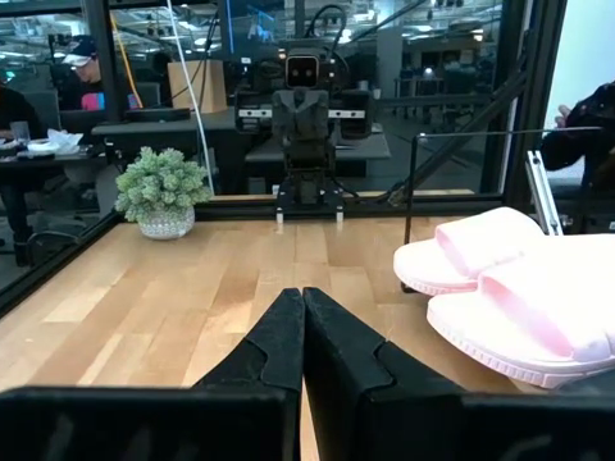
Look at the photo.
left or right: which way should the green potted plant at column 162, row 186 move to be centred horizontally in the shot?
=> Right
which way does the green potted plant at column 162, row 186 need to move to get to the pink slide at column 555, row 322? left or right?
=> Right
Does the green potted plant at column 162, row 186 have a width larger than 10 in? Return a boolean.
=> False
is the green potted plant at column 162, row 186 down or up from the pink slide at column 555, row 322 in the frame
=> Up
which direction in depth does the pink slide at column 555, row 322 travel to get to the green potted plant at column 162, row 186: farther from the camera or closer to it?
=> Farther
